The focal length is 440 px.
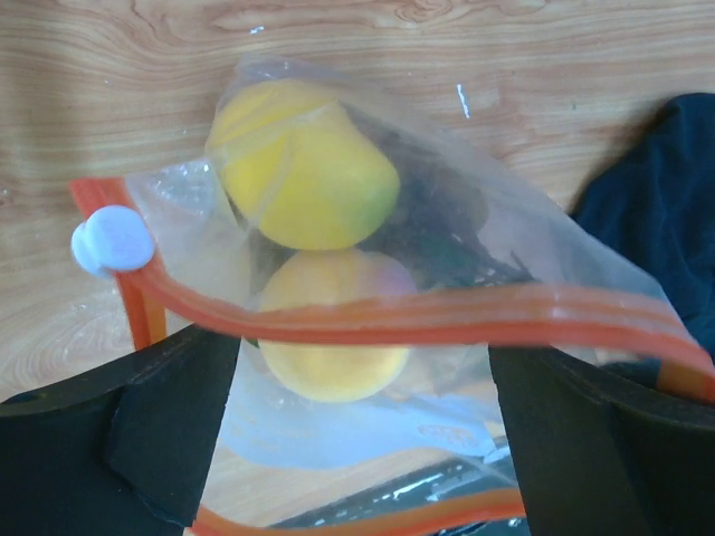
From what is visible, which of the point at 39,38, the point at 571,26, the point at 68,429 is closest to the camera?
the point at 68,429

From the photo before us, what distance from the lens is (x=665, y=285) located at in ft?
1.158

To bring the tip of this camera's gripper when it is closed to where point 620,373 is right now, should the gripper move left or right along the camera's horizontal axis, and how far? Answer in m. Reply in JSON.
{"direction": "right", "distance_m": 0.060}

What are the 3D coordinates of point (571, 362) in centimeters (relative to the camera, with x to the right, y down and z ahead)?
(4.9, 2.1, 10.2)

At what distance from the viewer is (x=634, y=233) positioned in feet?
1.177

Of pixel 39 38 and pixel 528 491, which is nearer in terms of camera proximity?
pixel 528 491

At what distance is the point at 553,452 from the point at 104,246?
0.370 feet

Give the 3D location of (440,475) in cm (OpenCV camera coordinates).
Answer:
(6.7, 17.9, 38.2)

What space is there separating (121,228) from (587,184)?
38.4 cm

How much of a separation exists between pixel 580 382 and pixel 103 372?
0.100 m

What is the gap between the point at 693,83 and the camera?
405 millimetres

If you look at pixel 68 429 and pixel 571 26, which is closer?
pixel 68 429

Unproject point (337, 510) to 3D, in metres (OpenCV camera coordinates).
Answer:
(-0.022, 0.195, 0.353)

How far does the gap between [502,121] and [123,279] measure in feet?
1.044

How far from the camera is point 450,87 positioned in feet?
1.072

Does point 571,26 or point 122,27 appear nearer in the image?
point 122,27

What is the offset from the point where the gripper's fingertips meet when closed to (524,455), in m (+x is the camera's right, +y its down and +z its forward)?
(0.043, 0.030, -0.034)

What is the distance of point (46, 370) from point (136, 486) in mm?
240

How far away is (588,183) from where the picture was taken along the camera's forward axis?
0.383 metres

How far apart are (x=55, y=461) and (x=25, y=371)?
26.2 centimetres

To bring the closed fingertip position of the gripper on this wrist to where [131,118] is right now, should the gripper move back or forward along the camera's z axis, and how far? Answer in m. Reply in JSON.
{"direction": "forward", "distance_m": 0.113}

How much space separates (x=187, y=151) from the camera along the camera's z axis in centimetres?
27.5

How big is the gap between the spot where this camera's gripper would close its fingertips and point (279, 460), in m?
0.224

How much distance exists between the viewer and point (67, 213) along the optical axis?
0.259 metres

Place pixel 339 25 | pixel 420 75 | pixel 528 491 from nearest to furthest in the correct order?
pixel 528 491 < pixel 339 25 < pixel 420 75

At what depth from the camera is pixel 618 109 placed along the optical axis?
38.2 cm

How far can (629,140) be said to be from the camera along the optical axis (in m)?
0.391
